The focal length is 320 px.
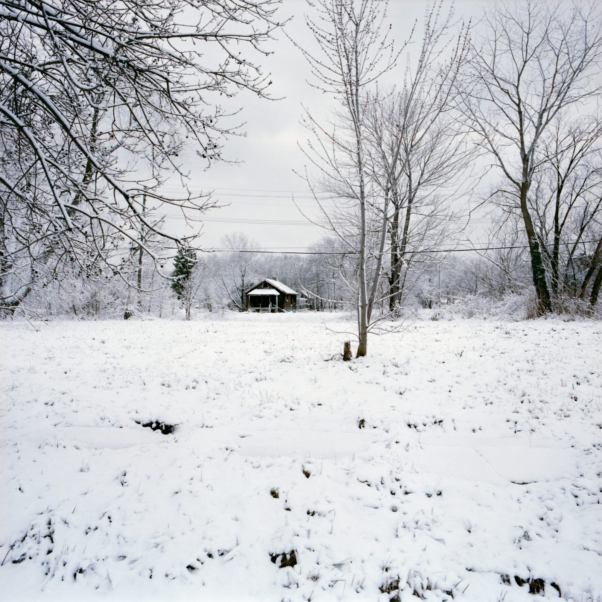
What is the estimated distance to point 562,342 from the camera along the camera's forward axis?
7.56 m

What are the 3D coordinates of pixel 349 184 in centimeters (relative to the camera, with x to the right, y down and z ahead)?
(92, -221, 607)

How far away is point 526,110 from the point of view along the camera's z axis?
13.6 m

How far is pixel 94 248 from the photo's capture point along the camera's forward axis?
338 cm

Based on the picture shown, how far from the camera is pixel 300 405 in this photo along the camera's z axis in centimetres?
501

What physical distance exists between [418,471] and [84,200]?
4.66 m

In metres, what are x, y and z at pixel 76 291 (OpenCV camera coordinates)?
(-10.69, -0.46, 15.24)

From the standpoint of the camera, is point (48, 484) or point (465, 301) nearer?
point (48, 484)

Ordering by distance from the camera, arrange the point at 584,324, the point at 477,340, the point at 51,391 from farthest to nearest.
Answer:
1. the point at 584,324
2. the point at 477,340
3. the point at 51,391

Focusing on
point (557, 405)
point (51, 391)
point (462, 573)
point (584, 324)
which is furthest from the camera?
point (584, 324)

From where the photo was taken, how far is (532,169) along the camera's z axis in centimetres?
1376

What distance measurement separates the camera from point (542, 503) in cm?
302

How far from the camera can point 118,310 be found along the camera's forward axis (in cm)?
2283

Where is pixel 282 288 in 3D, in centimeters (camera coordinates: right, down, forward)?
(-273, -189, 4797)

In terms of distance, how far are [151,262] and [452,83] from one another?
5.42 m

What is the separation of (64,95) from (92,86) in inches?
49.7

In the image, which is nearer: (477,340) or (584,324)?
(477,340)

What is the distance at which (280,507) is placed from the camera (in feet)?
10.1

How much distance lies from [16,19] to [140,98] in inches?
42.2

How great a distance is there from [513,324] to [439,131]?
8.25 metres

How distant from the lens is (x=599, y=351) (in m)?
6.57

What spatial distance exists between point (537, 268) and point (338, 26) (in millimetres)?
12641

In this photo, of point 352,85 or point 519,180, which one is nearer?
point 352,85
